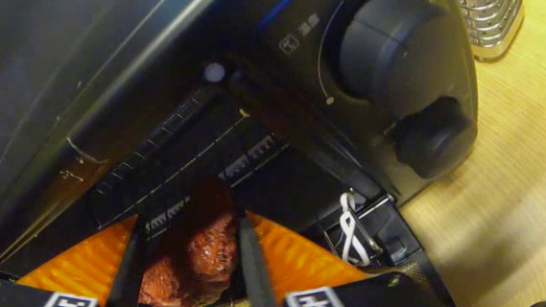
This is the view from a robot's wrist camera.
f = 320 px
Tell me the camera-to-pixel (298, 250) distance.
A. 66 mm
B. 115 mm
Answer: B. 115 mm
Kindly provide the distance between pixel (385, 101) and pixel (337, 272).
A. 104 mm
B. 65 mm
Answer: B. 65 mm
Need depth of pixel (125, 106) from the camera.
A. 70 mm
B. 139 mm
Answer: A. 70 mm
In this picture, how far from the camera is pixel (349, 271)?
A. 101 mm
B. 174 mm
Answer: A. 101 mm
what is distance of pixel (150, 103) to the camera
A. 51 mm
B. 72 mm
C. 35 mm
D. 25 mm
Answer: B. 72 mm
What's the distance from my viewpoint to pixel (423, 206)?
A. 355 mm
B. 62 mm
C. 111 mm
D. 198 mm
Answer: D. 198 mm
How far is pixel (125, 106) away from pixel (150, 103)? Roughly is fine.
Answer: 7 mm
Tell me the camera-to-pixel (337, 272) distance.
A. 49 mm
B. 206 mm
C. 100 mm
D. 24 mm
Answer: C. 100 mm
